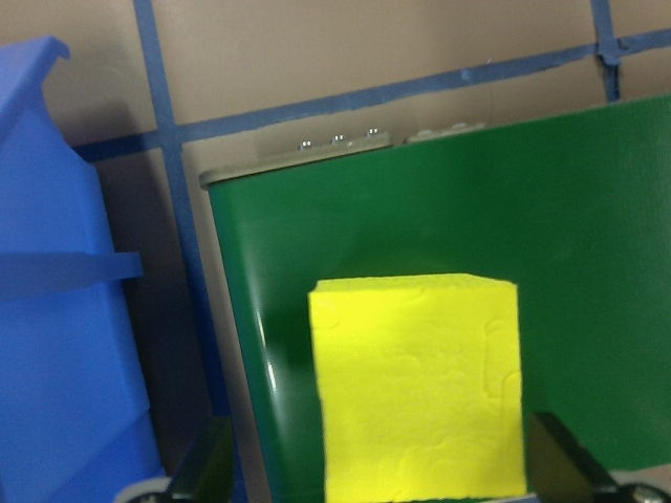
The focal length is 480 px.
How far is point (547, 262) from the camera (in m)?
0.193
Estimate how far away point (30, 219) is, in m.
0.183
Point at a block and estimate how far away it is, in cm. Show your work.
Pixel: (419, 387)
Endpoints: (319, 393), (521, 382)
Size in the image = √((521 − 319)² + (393 − 382)²) = 202 px
Real size ≈ 6.1 cm
Depth = focal length × real size / size in the image = 480 × 6.1 / 202 = 14.5 cm
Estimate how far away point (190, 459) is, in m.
0.117
